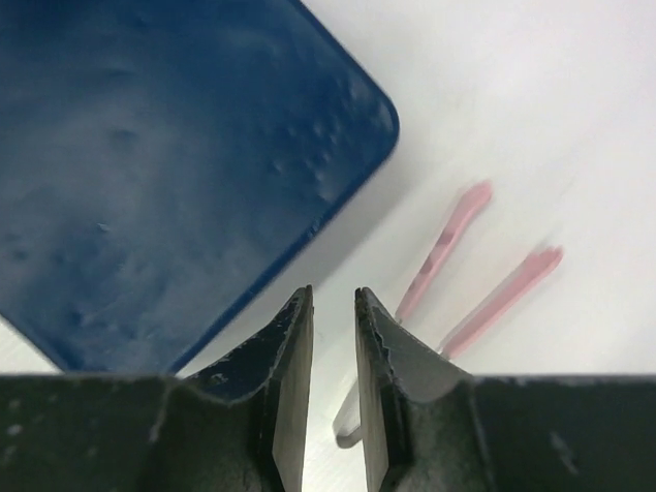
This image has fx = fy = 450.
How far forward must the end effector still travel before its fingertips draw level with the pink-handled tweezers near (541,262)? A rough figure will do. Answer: 4 inches
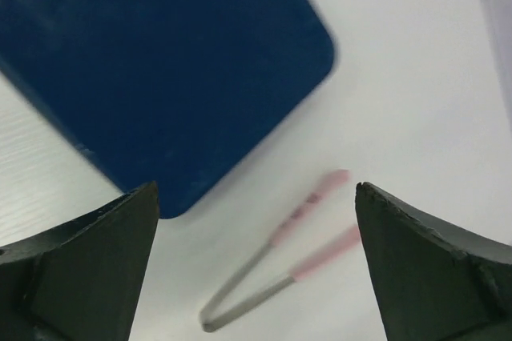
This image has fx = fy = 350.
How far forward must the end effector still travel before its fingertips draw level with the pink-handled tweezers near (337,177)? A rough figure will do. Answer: 4 inches
